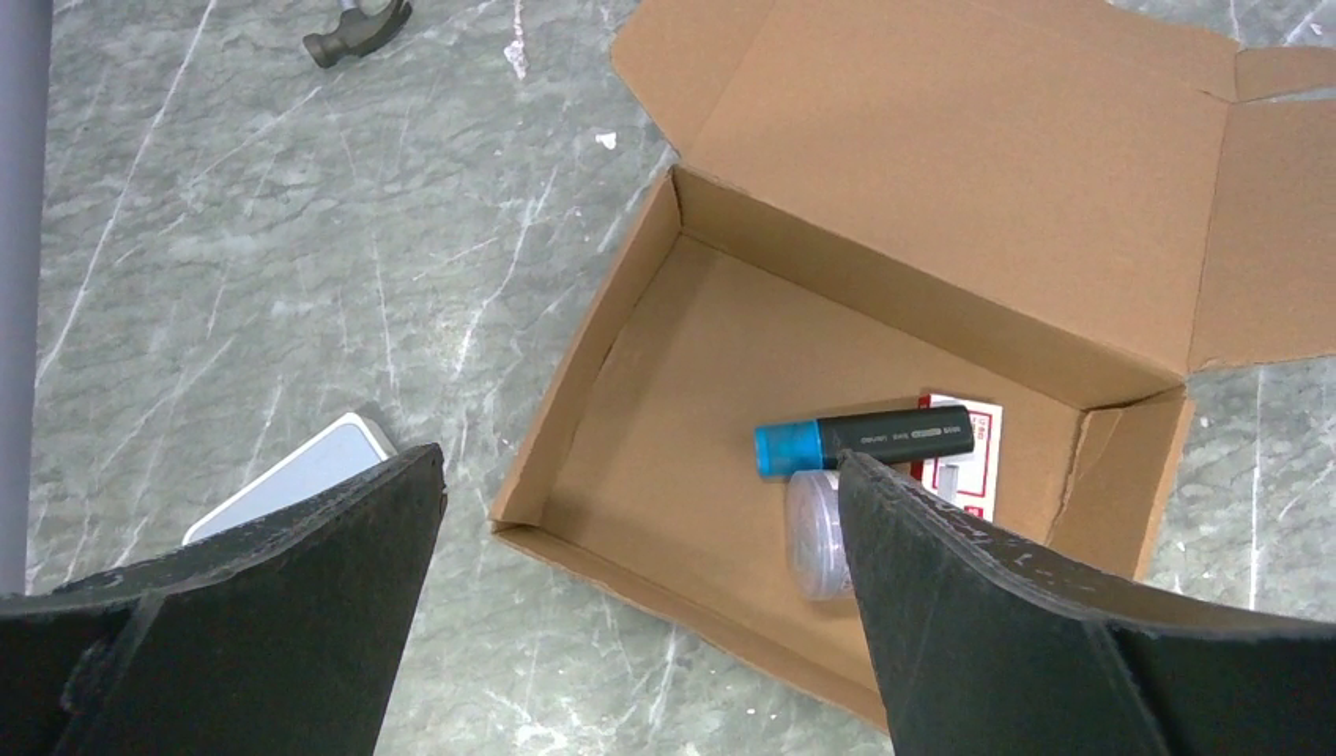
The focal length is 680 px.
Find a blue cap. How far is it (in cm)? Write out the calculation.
Pixel: (786, 441)
Opposite edges: (757, 453), (821, 445)
Apparent span = sqrt((821 - 757)^2 + (453 - 445)^2) = 64 px
Physical span ≈ 3.2 cm
Depth = focal length * physical span / apparent span = 680 * 3.2 / 64 = 34.0 cm
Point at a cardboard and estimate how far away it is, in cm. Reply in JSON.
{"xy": [985, 205], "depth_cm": 32.9}
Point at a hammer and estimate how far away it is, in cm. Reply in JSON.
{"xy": [364, 32], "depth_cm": 39.2}
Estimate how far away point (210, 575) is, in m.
0.078
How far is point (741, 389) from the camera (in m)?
0.361
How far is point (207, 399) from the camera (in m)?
0.360
